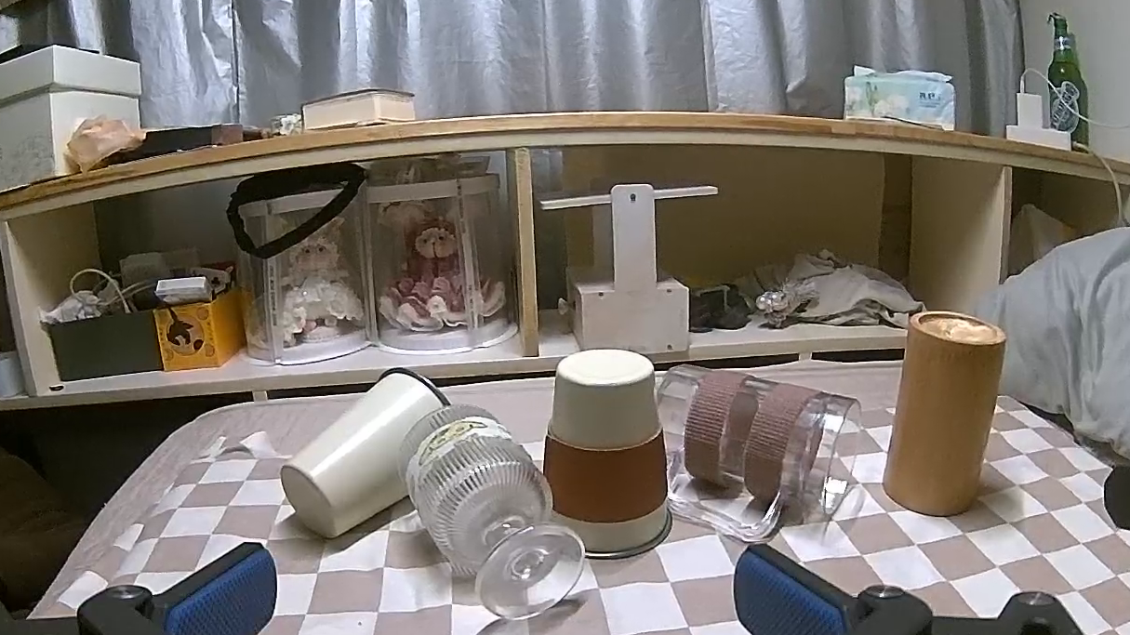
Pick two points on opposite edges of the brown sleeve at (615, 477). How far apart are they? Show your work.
Actual size ~ 6.9 cm
Opposite edges: (548, 480), (666, 475)
Size in pixels = sqrt((666 - 548)**2 + (480 - 475)**2) = 118 px
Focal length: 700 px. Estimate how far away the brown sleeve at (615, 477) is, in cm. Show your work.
Distance = focal length * actual size / size in pixels = 700 * 6.9 / 118 = 40.9 cm
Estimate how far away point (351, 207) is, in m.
0.875
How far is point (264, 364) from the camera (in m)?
0.859
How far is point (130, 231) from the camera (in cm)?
100.5
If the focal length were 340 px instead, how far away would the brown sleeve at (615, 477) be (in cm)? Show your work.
Distance = focal length * actual size / size in pixels = 340 * 6.9 / 118 = 19.9 cm
